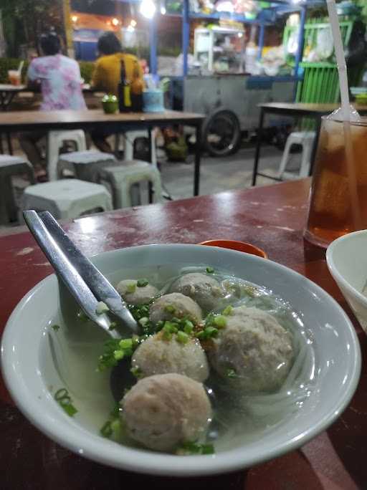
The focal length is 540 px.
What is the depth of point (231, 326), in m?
0.283
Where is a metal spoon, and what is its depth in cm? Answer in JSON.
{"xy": [80, 275], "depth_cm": 30.8}
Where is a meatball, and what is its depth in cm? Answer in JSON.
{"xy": [165, 411], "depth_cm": 23.9}
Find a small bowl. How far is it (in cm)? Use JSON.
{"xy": [236, 246], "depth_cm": 40.8}
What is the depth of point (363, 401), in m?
0.294
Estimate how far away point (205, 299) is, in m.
0.325
